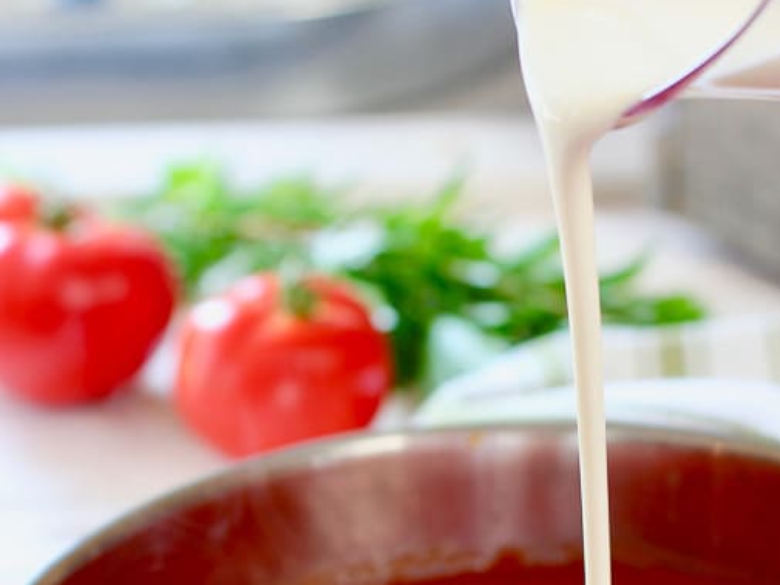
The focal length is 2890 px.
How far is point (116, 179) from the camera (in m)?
1.262
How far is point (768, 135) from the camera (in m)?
1.142
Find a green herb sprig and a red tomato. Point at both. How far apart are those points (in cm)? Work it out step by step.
Green herb sprig: at (393, 264), depth: about 109.1 cm
Red tomato: at (280, 365), depth: about 101.0 cm
Difference in the image plane: about 5.7 cm
Depth difference = 109.1 - 101.0 = 8.1 cm
Total distance = sqrt(difference in the image plane^2 + depth difference^2) = sqrt(5.7^2 + 8.1^2) = 9.9 cm
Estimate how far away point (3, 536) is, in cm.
98.0
